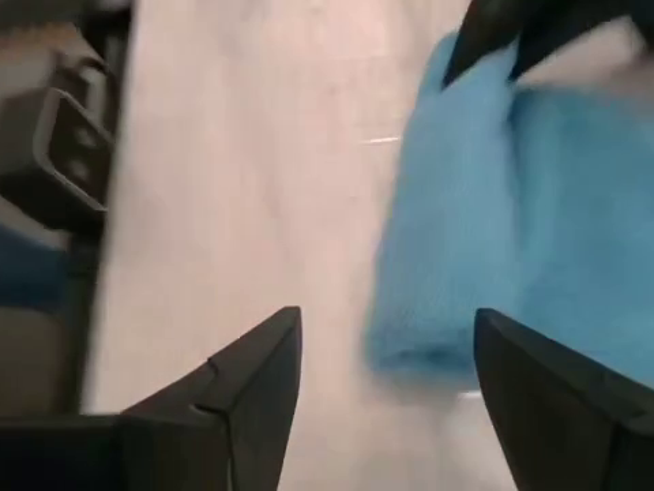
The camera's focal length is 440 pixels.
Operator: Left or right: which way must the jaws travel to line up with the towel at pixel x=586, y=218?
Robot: Right for the towel at pixel x=586, y=218.
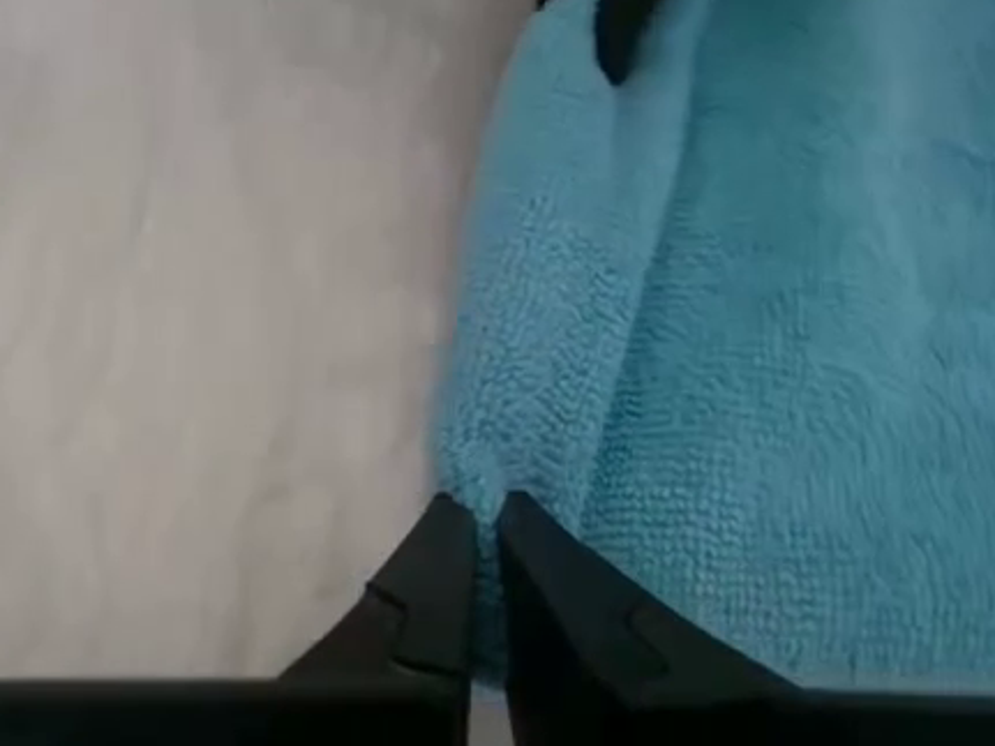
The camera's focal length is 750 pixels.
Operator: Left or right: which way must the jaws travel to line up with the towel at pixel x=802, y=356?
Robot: Right for the towel at pixel x=802, y=356.
